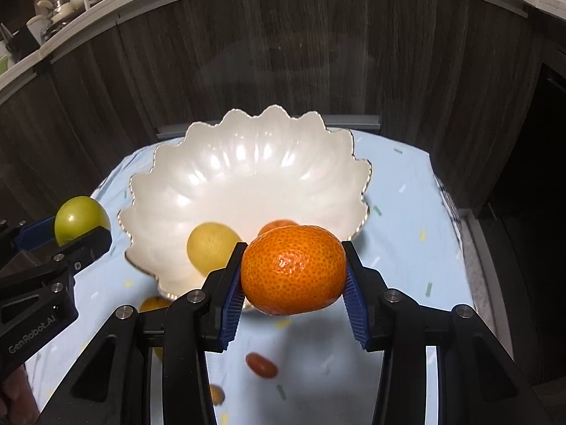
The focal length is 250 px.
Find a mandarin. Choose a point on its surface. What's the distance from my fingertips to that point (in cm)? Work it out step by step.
Where the fingertips would meet: at (295, 252), depth: about 12.9 cm
Mandarin: at (295, 269), depth: about 8.4 cm
Ahead = object depth - fingertip depth = 8.4 - 12.9 = -4.5 cm
Right of the fingertips: about 0.0 cm
Down from the fingertips: about -0.6 cm
Straight-line distance = sqrt(ahead^2 + right^2 + down^2) = sqrt((-4.5)^2 + 0.0^2 + (-0.6)^2) = 4.5 cm
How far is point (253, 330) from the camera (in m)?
0.201
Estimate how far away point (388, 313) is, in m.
0.066
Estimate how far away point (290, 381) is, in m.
0.164
